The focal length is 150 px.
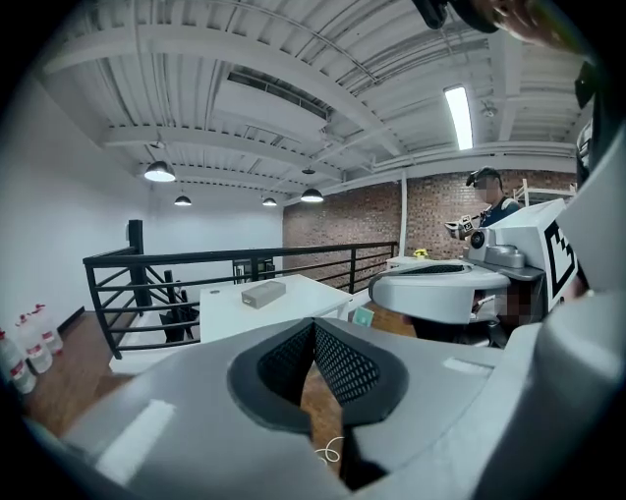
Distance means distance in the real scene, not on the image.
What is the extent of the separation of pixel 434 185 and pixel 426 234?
101.8cm

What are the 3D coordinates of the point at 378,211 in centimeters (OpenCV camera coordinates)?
(161.3, -93.8, 339.6)

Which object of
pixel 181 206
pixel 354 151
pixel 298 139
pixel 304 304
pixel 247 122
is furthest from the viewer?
pixel 181 206

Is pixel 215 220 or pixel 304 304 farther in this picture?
pixel 215 220

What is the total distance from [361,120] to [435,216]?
7.367ft

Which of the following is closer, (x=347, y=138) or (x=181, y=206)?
(x=347, y=138)

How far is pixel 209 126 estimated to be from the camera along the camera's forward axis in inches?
71.24

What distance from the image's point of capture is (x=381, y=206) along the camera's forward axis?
3322mm

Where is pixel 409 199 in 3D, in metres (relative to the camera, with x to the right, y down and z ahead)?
(2.077, -1.077, 2.780)

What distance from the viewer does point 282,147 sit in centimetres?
286.1

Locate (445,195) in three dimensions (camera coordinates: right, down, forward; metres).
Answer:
(2.554, -1.032, 2.194)

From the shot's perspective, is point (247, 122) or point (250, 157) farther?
point (250, 157)

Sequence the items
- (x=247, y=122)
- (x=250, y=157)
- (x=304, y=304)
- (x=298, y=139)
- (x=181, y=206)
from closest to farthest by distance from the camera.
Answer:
(x=304, y=304) → (x=247, y=122) → (x=298, y=139) → (x=250, y=157) → (x=181, y=206)

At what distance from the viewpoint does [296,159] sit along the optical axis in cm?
309.8

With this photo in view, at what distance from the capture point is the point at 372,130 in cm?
177.7

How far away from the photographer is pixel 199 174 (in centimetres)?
333.3

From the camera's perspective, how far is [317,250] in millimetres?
1678

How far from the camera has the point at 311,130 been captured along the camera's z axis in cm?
183.3

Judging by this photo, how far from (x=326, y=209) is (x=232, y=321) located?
15.228ft

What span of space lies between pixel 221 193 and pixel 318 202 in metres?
3.819

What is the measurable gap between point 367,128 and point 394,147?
0.766m

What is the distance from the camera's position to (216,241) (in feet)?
17.003

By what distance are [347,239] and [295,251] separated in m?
3.012
